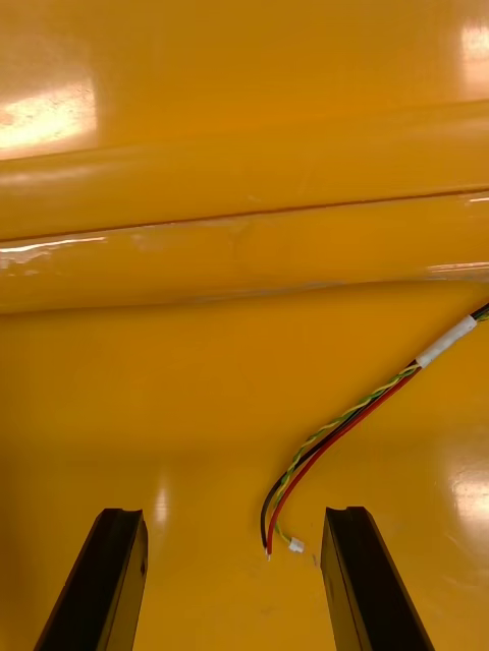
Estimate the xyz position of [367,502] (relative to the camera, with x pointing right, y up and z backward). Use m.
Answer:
(0.055, -0.074, -0.167)

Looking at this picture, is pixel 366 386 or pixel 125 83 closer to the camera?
pixel 125 83

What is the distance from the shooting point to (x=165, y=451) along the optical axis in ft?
0.55

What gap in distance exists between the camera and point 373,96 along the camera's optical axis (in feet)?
0.42

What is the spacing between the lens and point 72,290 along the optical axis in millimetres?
85

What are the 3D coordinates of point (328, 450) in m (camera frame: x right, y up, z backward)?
(0.037, -0.050, -0.162)

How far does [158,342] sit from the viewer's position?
15.5 cm

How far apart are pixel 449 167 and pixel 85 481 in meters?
0.18

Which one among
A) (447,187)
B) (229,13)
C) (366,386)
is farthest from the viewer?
(366,386)

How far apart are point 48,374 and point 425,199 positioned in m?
0.15

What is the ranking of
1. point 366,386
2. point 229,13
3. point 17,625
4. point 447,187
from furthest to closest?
point 17,625 > point 366,386 > point 229,13 > point 447,187

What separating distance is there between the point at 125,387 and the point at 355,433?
9.3 centimetres

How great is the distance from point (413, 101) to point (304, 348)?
9.0cm

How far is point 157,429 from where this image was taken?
0.17 meters

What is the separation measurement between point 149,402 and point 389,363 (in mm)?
95

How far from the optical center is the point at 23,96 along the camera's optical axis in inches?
5.36

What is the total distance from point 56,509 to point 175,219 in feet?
0.53

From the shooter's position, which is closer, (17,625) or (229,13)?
(229,13)

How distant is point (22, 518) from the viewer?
0.603ft

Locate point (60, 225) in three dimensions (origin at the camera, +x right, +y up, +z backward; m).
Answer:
(-0.036, 0.021, -0.082)

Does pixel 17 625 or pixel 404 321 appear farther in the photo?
pixel 17 625

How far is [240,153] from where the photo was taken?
76mm

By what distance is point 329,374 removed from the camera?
0.15 metres
